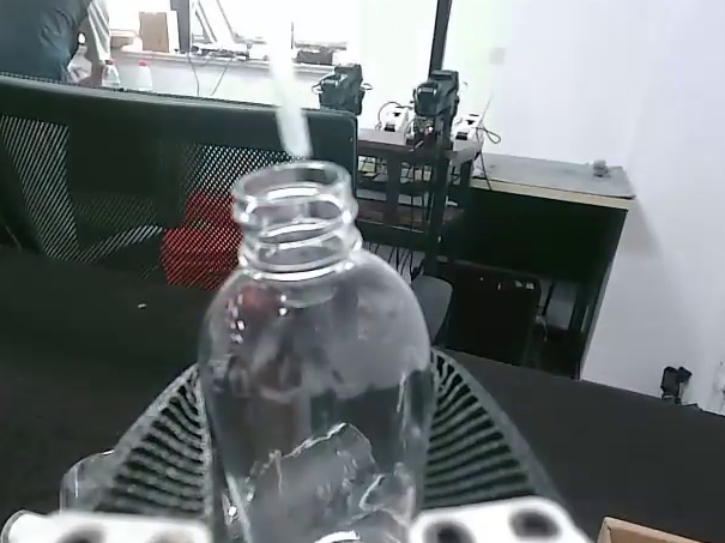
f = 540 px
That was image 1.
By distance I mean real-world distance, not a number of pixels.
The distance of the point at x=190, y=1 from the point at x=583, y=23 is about 182 centimeters.
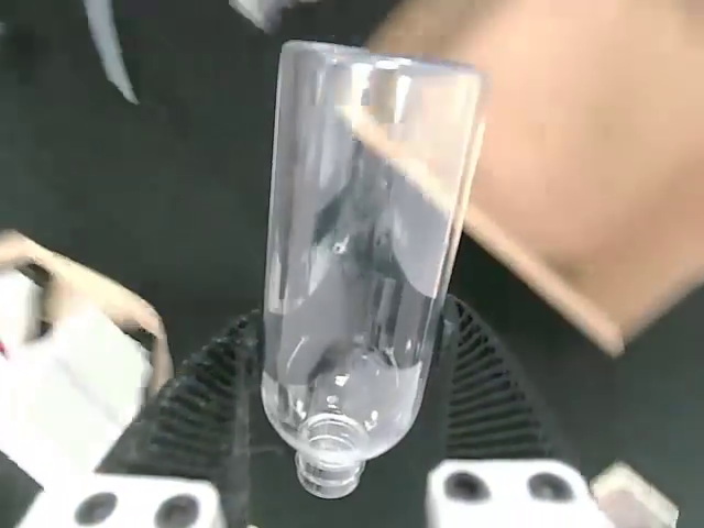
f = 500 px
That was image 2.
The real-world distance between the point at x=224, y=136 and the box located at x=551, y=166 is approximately 15 centimeters.
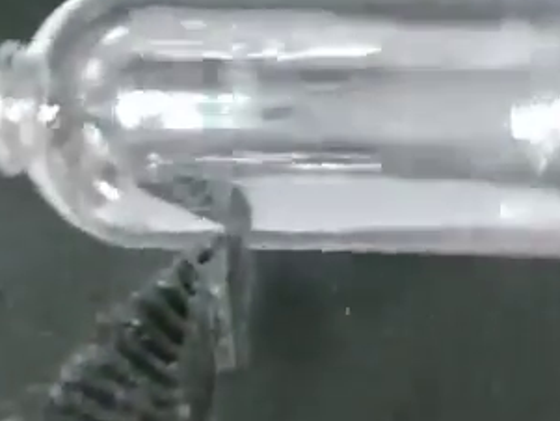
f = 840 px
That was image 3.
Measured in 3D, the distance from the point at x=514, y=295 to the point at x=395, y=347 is 3 centimeters.
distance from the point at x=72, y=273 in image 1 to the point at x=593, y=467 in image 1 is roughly 51 centimeters
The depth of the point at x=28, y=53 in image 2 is 18 centimeters.
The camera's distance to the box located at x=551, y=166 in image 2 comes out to 23 centimeters.
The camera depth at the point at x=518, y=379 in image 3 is 18 centimeters.
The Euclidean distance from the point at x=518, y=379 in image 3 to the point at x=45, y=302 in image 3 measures 10 centimeters.
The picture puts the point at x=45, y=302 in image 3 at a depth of 17 centimeters.
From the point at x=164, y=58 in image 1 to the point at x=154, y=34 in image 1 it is 12 centimeters.
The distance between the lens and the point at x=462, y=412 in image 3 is 19 centimeters.
